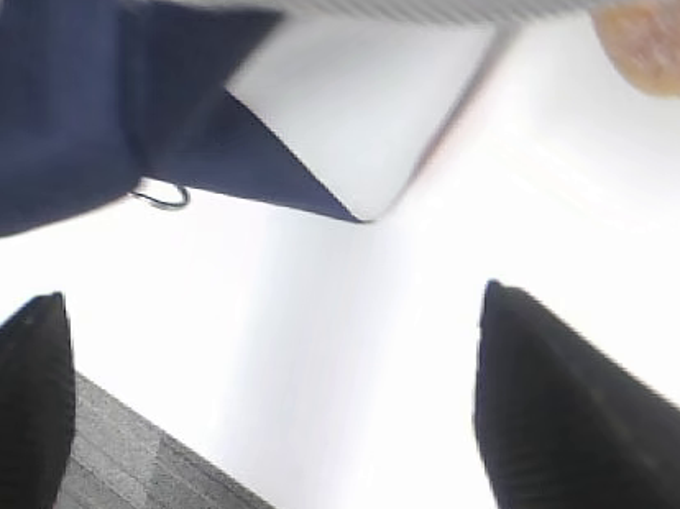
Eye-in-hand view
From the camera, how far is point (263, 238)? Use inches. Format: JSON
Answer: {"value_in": 13}
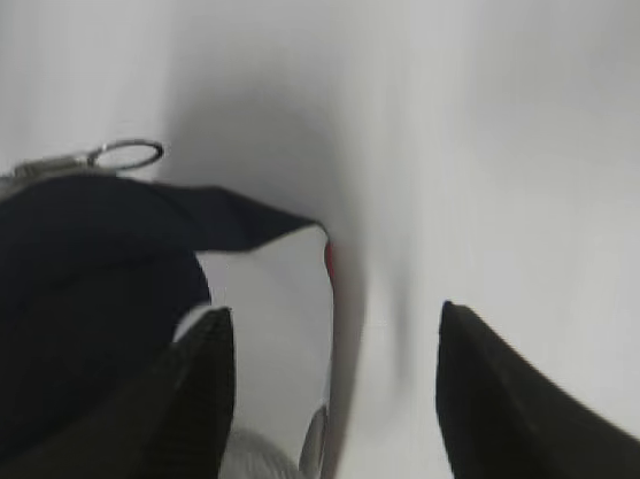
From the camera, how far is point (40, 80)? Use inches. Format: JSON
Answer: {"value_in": 17}
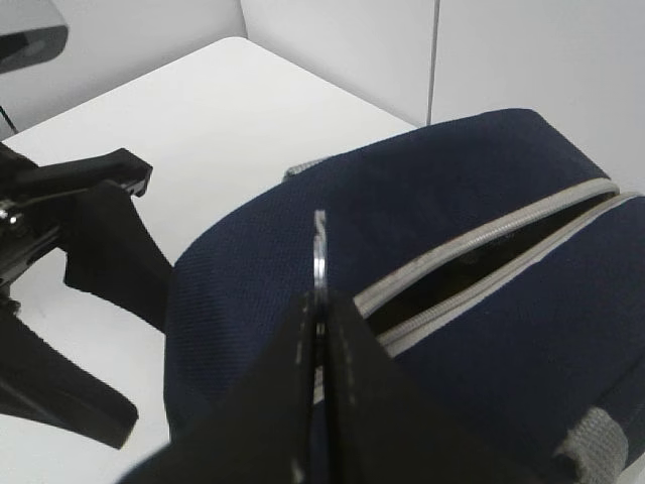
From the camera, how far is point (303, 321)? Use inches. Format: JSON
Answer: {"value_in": 4}
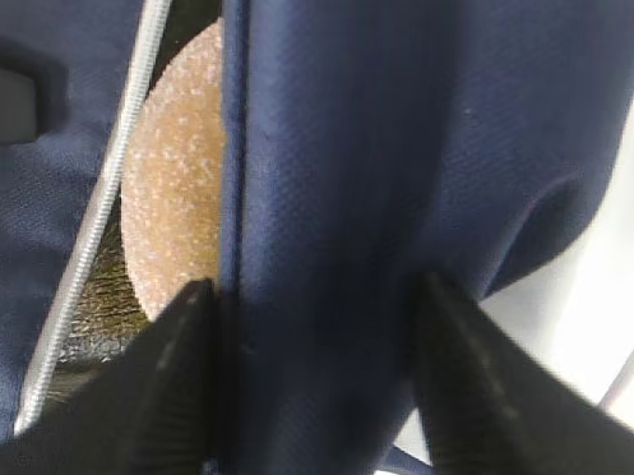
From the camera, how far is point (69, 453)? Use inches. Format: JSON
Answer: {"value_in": 3}
